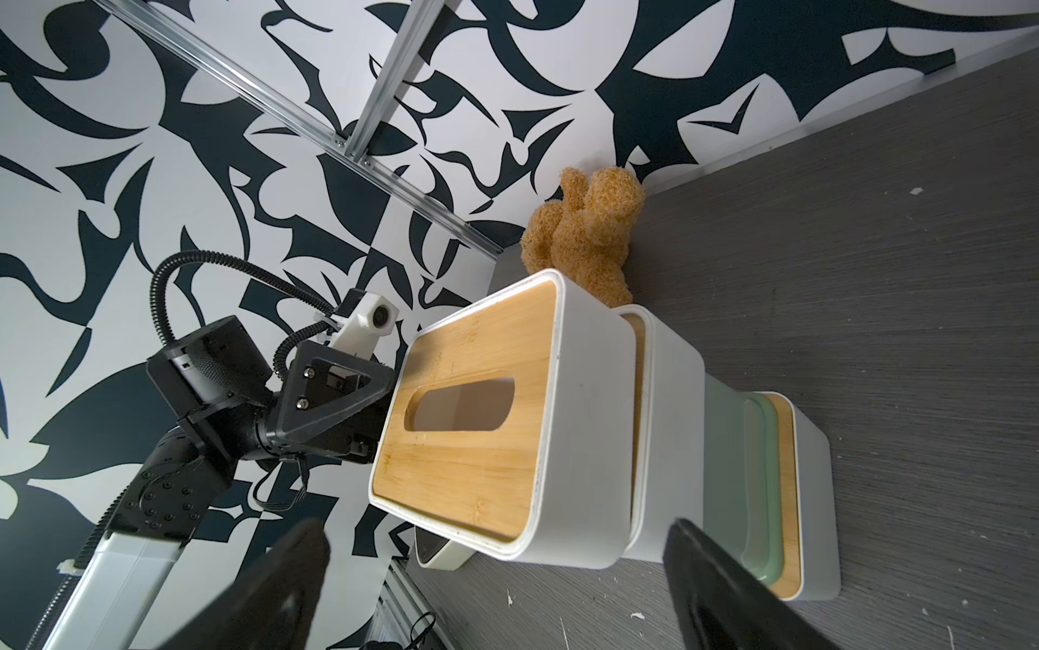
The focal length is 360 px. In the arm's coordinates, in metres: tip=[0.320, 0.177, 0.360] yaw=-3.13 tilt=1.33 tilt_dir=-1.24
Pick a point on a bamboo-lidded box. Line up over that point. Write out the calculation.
Bamboo-lidded box: pixel (503, 459)
Going straight down, the gripper lands at: (883, 622)
Error right in the picture ~ -0.041 m
Error up in the picture ~ 0.040 m
Picture right, in the arm's axes = (cos(yaw), sin(yaw)) = (cos(-3.13), sin(-3.13)) = (-1.000, -0.012)
Picture up, in the arm's axes = (-sin(yaw), cos(yaw)) = (0.012, -1.000)
Move = error right * picture right + error up * picture up = -0.041 * (-1.000, -0.012) + 0.040 * (0.012, -1.000) = (0.041, -0.040) m
Goal = tip + move = (0.320, 0.177) + (0.041, -0.040) = (0.361, 0.137) m
Distance to move = sqrt(0.041**2 + (-0.040)**2) = 0.057 m
Lined up before the move (within 0.02 m)? 0.057 >= 0.02, so no
